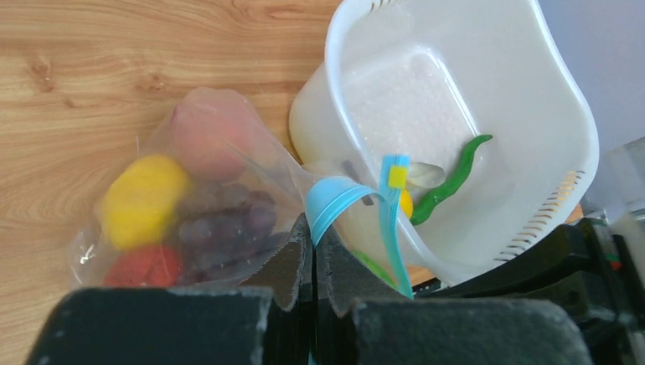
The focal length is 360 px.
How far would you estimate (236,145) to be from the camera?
322 mm

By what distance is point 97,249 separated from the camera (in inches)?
11.59

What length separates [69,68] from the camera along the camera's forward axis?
1.032 feet

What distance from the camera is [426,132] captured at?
0.51 meters

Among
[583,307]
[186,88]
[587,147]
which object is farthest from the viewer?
[587,147]

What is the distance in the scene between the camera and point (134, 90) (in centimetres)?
33.8

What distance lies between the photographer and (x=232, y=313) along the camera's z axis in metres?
0.03

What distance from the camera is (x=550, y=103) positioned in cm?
46.8

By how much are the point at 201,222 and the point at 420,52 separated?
40.3 centimetres

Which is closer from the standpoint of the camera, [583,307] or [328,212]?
[328,212]

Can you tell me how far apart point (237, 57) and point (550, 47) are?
1.243 ft

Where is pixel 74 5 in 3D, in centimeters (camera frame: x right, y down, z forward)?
(-22.9, -16.3, 32.5)

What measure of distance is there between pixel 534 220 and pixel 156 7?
0.45m

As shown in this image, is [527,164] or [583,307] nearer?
[583,307]

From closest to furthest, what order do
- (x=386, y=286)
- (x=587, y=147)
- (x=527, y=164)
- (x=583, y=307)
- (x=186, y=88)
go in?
(x=386, y=286), (x=583, y=307), (x=186, y=88), (x=587, y=147), (x=527, y=164)

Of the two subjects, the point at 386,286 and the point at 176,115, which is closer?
the point at 386,286

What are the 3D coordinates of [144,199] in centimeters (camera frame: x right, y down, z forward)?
(-14.3, 1.4, 28.6)

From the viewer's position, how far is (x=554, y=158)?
0.47m

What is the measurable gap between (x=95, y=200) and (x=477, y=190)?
46.7cm

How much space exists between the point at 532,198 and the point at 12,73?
1.771 feet

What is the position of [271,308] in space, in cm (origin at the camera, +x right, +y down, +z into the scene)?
(-0.5, 1.3, 3.6)

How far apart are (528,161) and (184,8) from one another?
1.553 feet

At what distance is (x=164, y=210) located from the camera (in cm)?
29.0
